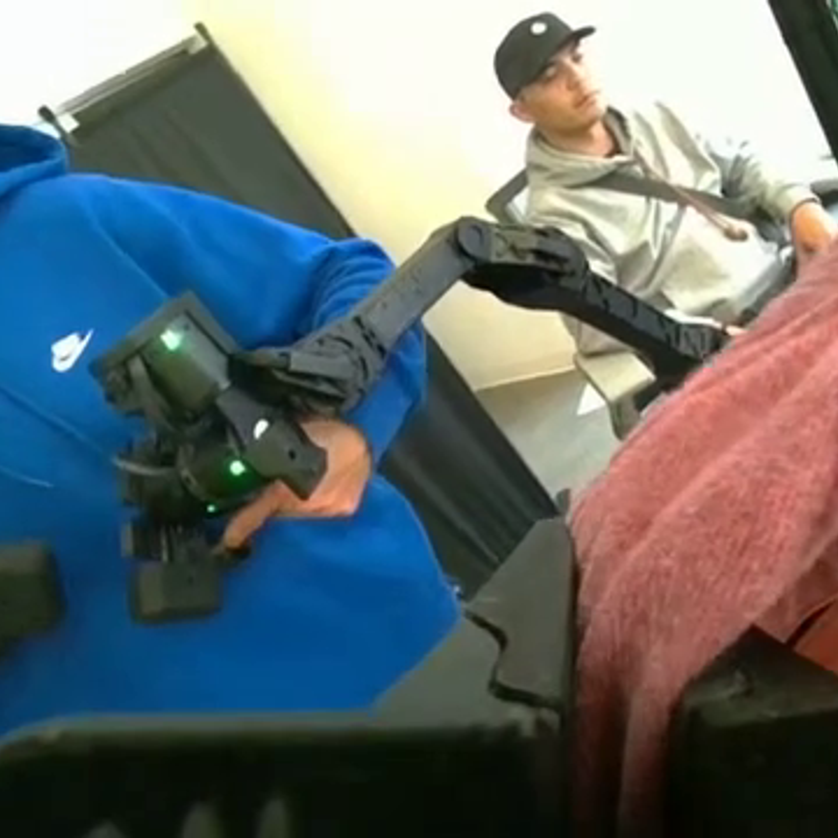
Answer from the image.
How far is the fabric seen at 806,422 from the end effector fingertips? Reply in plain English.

It's 3.9 centimetres.

